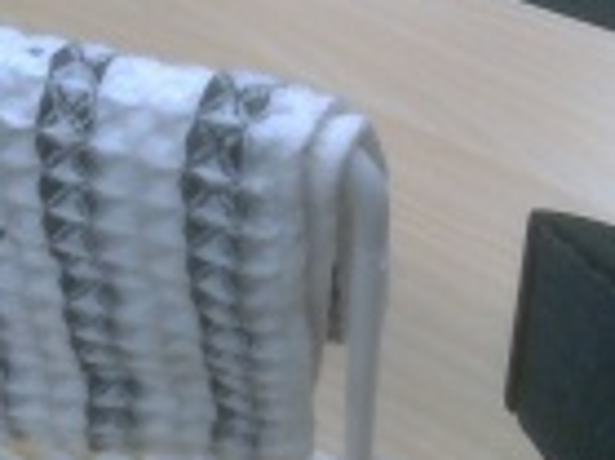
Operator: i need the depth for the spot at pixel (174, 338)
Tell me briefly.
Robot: From where the picture was taken, the spot at pixel (174, 338) is about 9.0 in away.
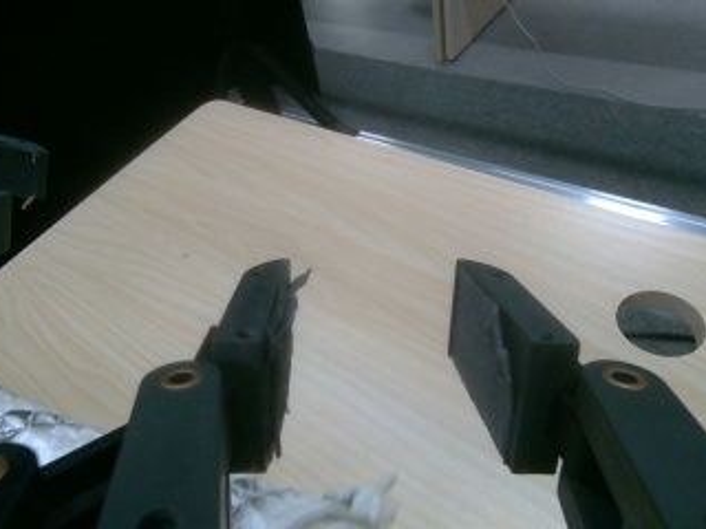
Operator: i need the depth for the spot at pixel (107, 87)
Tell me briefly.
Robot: From where the picture was taken, the spot at pixel (107, 87) is about 43.2 in away.
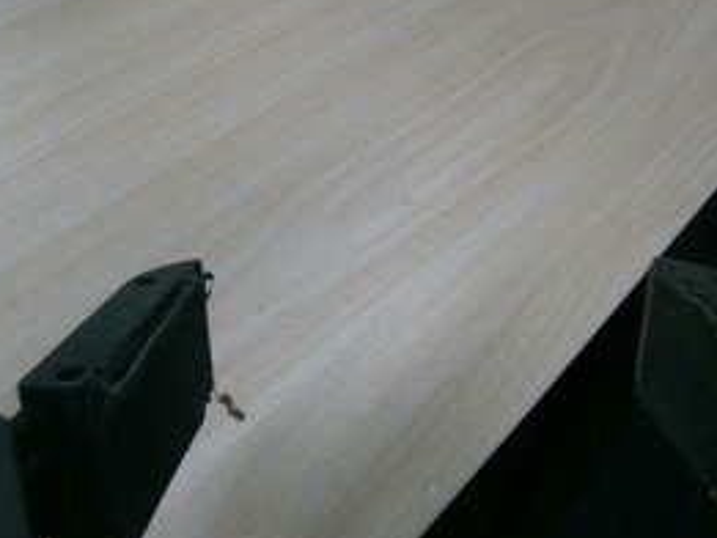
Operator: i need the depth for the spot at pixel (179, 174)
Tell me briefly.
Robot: From where the picture was taken, the spot at pixel (179, 174) is about 6.3 in away.
